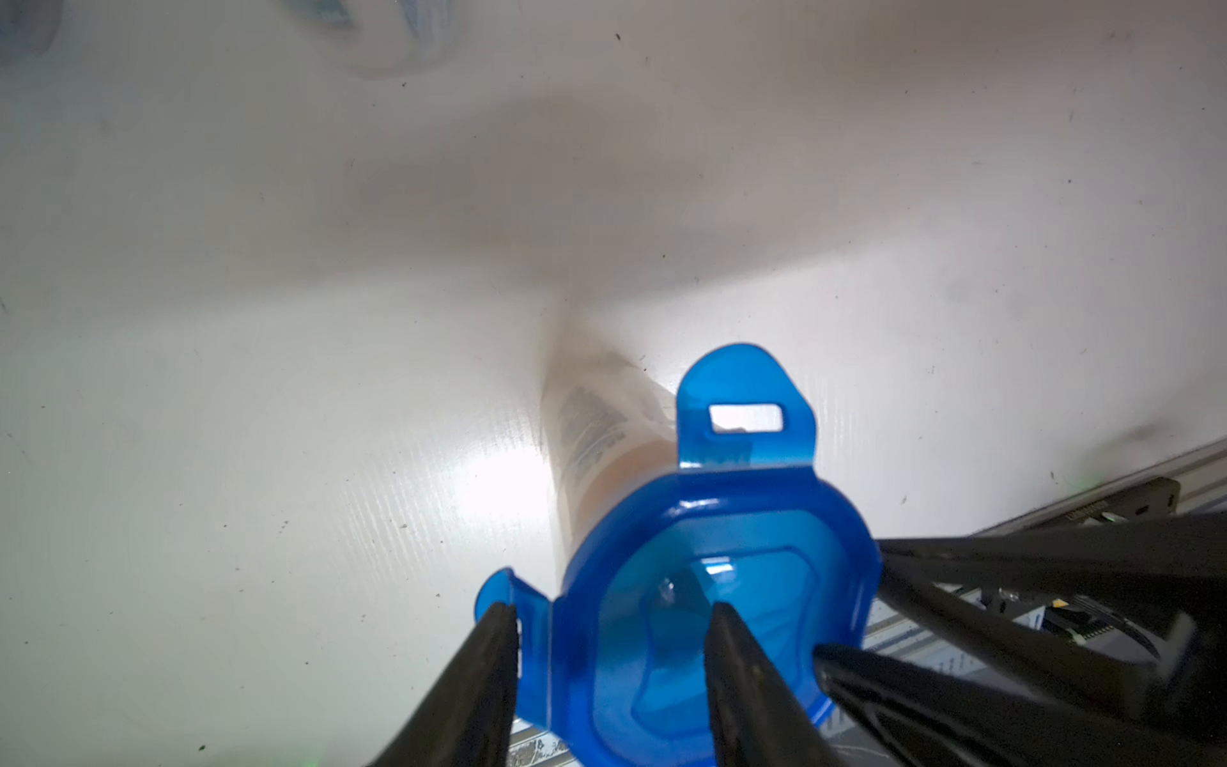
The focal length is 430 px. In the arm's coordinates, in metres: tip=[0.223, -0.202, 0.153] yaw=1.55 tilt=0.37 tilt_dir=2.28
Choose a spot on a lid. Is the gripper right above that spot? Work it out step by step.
Lid: pixel (739, 531)
Where the gripper would land: (611, 624)
Error right in the image: about 0.029 m
Error up in the image: about 0.019 m
Image right, in the arm's axes = (cos(yaw), sin(yaw)) = (cos(1.55), sin(1.55)) = (0.021, 1.000)
Image up, in the arm's axes = (-sin(yaw), cos(yaw)) = (-1.000, 0.021)
Move = error right * image right + error up * image up = 0.029 * (0.021, 1.000) + 0.019 * (-1.000, 0.021) = (-0.018, 0.029) m
Target = tip + move = (0.223, -0.202) + (-0.018, 0.029) = (0.205, -0.173) m
Distance to move = sqrt((-0.018)^2 + 0.029^2) = 0.034 m
Lined up (within 0.02 m)? 0.034 >= 0.02, so no
